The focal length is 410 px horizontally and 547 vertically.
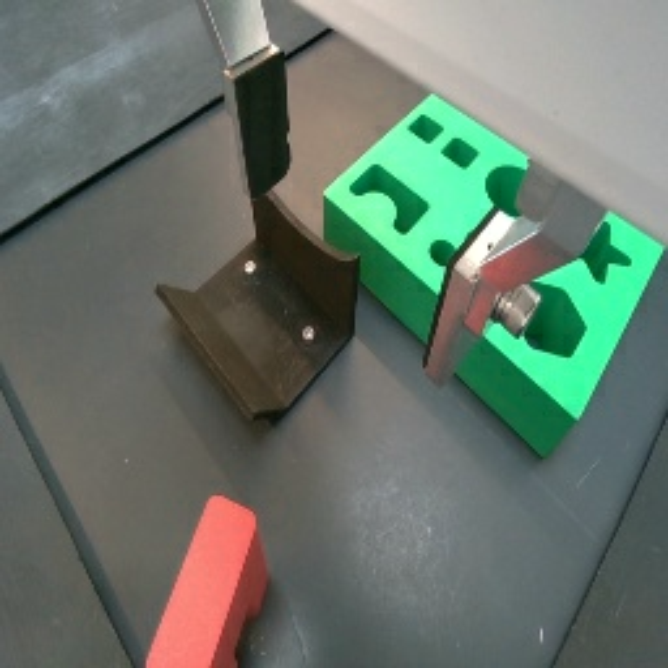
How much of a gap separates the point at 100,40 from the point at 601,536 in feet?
1.835

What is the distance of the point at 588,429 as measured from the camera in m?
0.308

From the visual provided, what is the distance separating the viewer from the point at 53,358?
33.1cm

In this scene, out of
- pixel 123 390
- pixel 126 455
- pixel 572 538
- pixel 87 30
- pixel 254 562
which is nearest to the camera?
pixel 254 562

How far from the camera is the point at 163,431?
0.998ft

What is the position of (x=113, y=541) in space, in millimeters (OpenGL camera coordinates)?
(-143, -104, -270)

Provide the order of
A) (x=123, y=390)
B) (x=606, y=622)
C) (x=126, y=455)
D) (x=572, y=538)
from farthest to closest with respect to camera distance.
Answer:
(x=123, y=390) > (x=126, y=455) > (x=572, y=538) > (x=606, y=622)

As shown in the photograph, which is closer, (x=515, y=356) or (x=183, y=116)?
(x=515, y=356)

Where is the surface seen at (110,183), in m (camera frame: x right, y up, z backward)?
(-0.226, 0.118, -0.423)

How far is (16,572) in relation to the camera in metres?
0.230

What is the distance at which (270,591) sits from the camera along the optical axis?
25.8cm

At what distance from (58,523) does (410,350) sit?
0.268 m

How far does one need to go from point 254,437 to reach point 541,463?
0.212 m

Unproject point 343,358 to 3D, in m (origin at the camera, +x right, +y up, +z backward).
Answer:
(0.014, -0.015, -0.333)

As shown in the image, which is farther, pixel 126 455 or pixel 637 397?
pixel 637 397

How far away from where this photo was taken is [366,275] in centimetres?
35.6

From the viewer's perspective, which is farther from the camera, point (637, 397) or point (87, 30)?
point (87, 30)

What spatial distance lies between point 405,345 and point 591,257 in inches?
6.86

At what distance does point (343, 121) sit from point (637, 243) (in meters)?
0.304

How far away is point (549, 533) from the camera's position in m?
0.275

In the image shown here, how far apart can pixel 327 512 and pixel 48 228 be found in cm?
34.2

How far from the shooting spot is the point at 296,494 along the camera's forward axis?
0.285m

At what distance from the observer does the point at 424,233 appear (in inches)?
12.85
